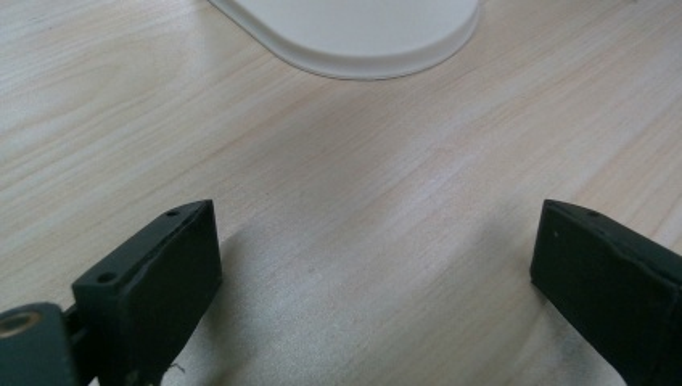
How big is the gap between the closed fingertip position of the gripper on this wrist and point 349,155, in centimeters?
2.4

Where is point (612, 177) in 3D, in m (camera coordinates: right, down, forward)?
(0.092, -0.005, 0.117)

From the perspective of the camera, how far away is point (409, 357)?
91 millimetres

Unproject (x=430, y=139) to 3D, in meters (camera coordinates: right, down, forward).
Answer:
(0.032, -0.020, 0.127)

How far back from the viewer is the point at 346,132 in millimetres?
128

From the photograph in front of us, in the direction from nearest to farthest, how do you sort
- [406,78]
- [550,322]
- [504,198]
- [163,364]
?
[163,364], [550,322], [504,198], [406,78]

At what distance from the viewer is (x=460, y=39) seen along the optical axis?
147mm

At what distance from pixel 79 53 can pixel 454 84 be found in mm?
155

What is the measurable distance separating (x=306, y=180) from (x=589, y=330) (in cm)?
8.5

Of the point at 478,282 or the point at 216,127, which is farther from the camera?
the point at 216,127

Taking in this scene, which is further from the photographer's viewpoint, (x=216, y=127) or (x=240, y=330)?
(x=216, y=127)

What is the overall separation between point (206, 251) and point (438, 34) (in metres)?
0.121

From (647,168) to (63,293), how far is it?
0.190m

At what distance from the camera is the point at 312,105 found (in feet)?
0.437

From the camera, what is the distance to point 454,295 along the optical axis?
9.9 cm

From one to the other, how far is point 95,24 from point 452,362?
0.191 metres

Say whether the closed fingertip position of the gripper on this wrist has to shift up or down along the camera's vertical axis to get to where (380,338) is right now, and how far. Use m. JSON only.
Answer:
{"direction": "down", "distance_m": 0.032}

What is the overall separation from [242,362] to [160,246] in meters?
0.042

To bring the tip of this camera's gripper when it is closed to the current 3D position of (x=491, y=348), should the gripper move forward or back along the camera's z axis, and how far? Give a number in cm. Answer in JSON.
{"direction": "back", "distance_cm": 2.2}

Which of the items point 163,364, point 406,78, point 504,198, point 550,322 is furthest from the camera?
point 406,78

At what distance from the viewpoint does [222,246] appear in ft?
0.351

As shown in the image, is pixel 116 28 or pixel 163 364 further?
pixel 116 28

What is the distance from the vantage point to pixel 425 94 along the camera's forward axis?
13.7 centimetres

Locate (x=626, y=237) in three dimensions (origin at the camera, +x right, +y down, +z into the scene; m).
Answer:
(0.055, 0.008, 0.067)

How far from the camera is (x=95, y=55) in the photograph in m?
0.144

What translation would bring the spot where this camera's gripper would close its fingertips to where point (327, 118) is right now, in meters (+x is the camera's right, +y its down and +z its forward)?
(-0.015, -0.036, 0.017)

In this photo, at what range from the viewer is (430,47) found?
0.456ft
